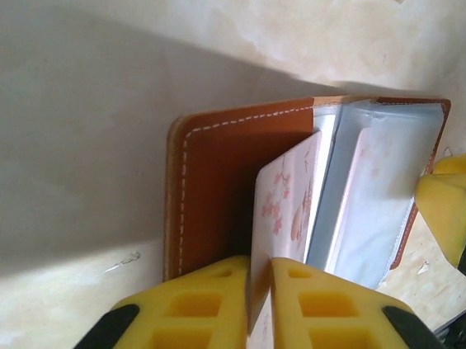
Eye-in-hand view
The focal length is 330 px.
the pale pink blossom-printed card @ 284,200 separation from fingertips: 2.2 cm
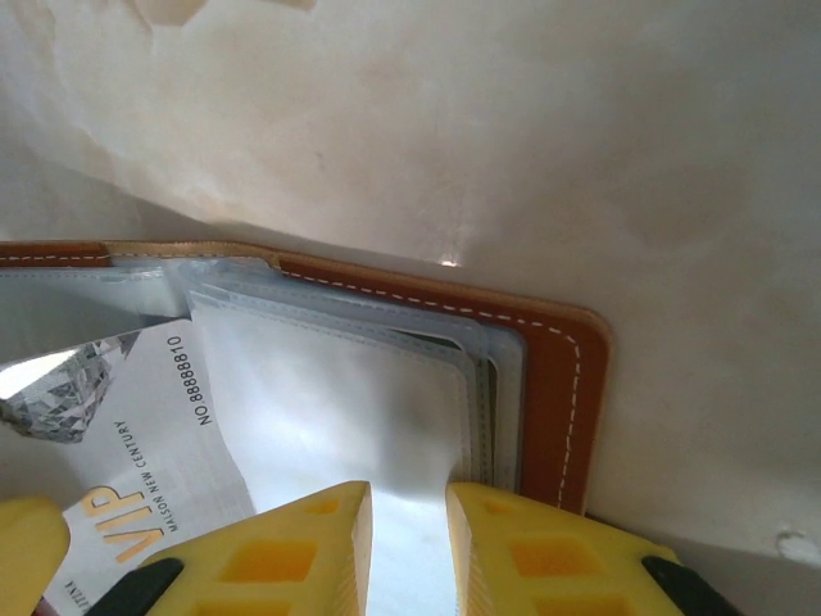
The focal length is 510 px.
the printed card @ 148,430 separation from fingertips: 5.7 cm
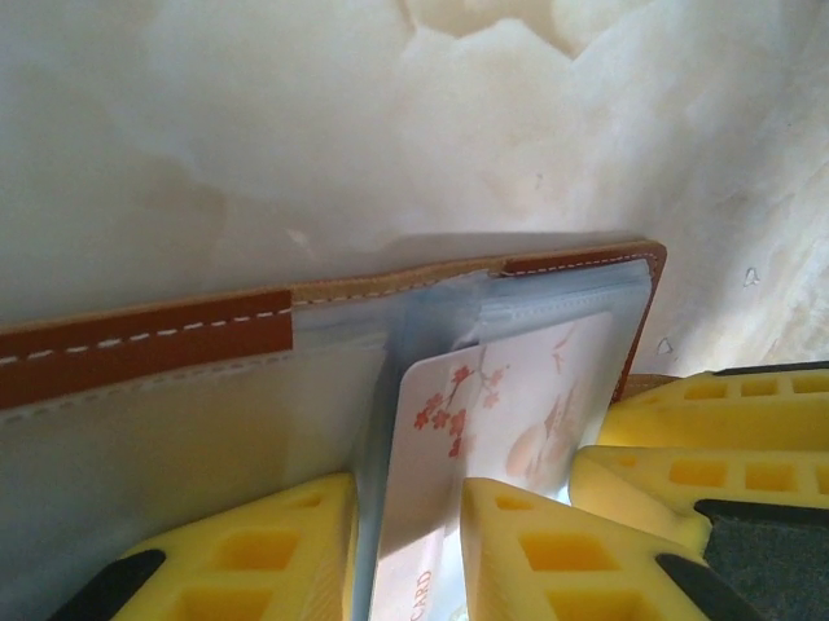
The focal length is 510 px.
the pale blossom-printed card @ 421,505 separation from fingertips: 0.6 cm
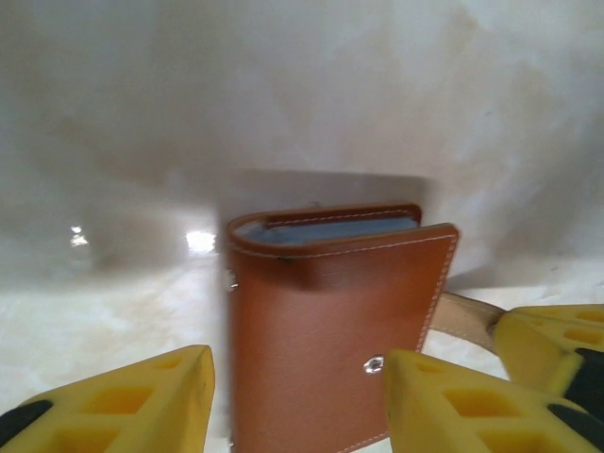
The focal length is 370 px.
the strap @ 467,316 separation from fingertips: 9.8 cm
